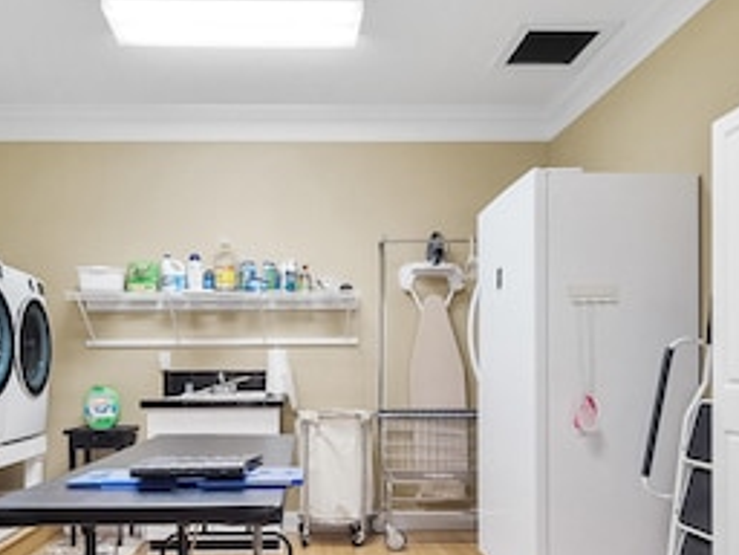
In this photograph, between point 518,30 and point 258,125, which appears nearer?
point 518,30

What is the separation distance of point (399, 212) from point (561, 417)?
2.28 m

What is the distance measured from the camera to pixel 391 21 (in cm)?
385

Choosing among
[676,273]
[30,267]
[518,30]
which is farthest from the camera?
[30,267]

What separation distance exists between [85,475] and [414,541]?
9.62ft

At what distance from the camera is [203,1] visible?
348 cm

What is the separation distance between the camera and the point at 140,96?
470 cm

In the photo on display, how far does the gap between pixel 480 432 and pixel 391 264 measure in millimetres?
1485

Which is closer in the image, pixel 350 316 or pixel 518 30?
pixel 518 30

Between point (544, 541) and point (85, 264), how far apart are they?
136 inches

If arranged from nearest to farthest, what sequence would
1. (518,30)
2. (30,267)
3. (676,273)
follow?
(676,273), (518,30), (30,267)

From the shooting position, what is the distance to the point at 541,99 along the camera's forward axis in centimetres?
505

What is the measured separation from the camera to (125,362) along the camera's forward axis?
4.73 m

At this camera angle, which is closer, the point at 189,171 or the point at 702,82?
the point at 702,82

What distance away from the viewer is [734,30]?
320 centimetres

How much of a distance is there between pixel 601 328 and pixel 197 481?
210 centimetres

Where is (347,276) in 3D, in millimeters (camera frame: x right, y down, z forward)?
(-177, 24, 4992)

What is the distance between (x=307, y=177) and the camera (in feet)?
16.5

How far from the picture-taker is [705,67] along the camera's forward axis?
3.39m

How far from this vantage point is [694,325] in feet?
10.7

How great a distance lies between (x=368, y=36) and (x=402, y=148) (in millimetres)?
1208

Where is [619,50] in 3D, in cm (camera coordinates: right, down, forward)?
(130, -117, 418)

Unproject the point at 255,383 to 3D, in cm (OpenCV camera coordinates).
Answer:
(-80, 74, 477)
